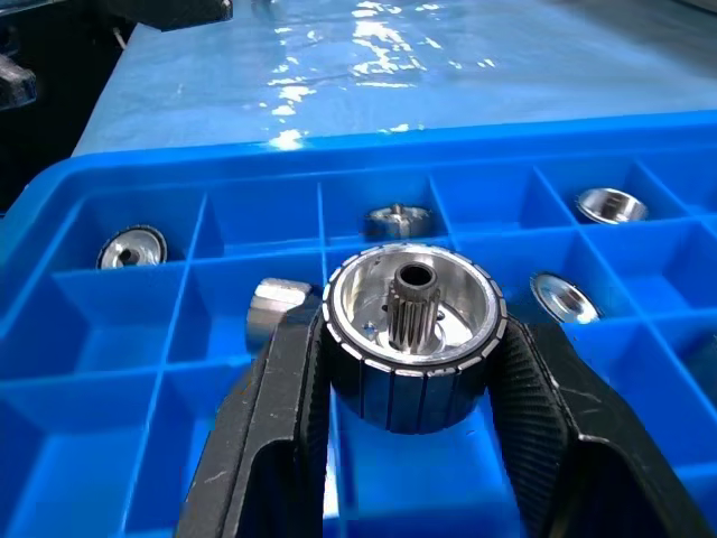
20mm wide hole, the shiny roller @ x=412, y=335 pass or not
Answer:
no
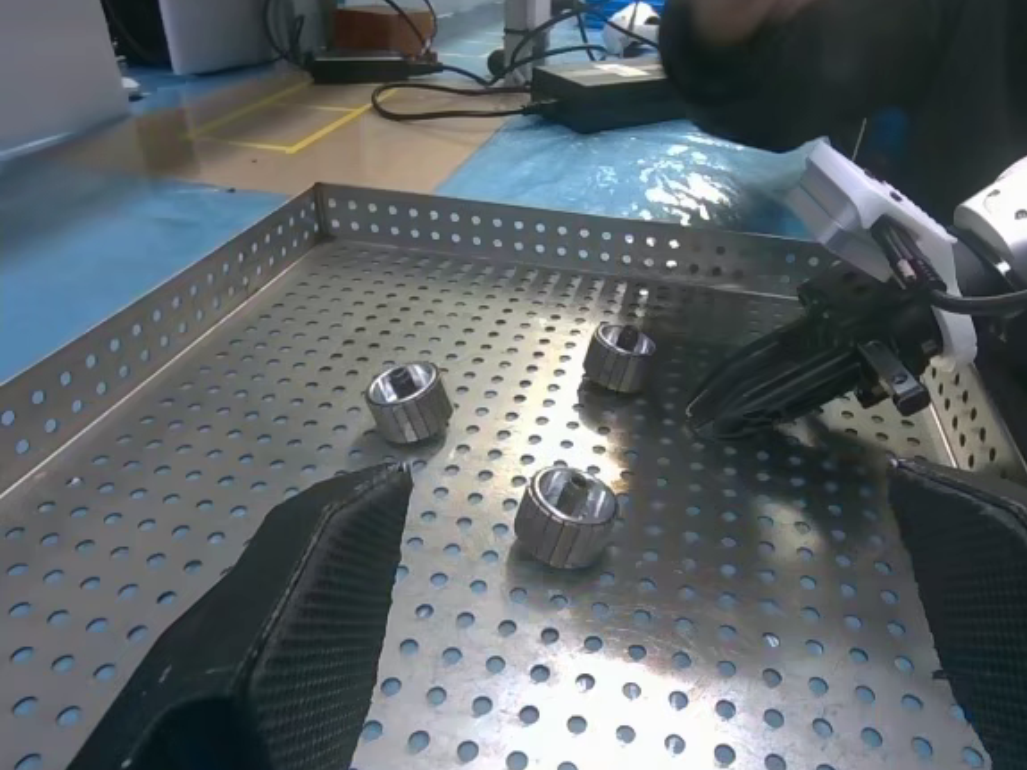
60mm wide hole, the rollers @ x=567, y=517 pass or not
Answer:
yes
